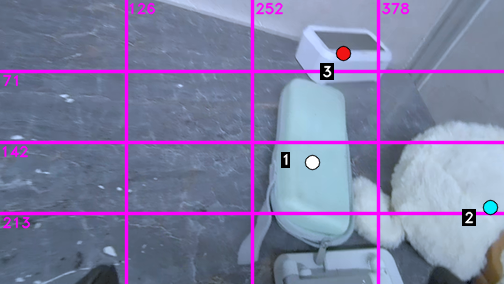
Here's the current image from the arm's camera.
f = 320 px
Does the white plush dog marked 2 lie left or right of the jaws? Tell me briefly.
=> Right, that's it.
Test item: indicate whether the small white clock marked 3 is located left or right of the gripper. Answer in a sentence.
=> I'd say right.
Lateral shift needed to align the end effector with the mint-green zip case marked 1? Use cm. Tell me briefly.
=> Maybe 3.6 centimeters right.
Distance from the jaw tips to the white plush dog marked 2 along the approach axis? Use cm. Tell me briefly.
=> Approx. 12.2 centimeters.
